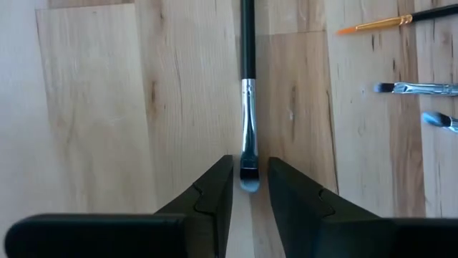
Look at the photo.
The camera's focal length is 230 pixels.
Q1. Which side of the brush at (441,11), left or right, should a spoon go if it must sit between the brush at (441,11) and the thin black paintbrush at (248,158) in the picture?
A1. left

Q2. If I exchange the positions of the brush at (441,11) and the thin black paintbrush at (248,158), which way does the thin black paintbrush at (248,158) travel in this photo, left or right?
A2. right

